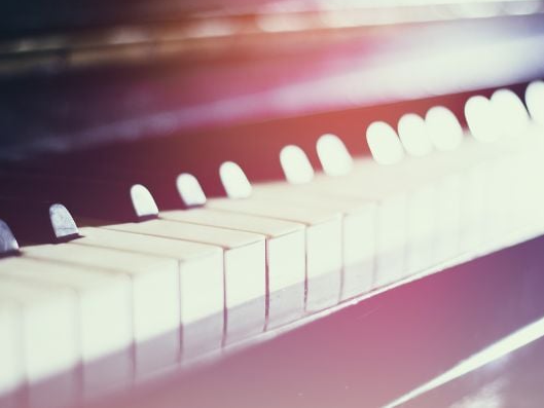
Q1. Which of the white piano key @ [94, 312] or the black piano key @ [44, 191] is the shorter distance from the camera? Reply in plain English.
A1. Of the two, the white piano key @ [94, 312] and the black piano key @ [44, 191], the one nearest the camera is the white piano key.

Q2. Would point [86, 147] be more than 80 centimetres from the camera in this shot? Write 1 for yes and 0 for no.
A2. 0

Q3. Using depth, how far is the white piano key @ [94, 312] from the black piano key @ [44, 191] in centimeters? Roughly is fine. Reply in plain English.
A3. Between the white piano key @ [94, 312] and the black piano key @ [44, 191], the distance is 7 centimetres.

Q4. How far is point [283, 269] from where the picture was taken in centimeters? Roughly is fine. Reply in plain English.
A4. In camera coordinates, point [283, 269] has a depth of 31 centimetres.

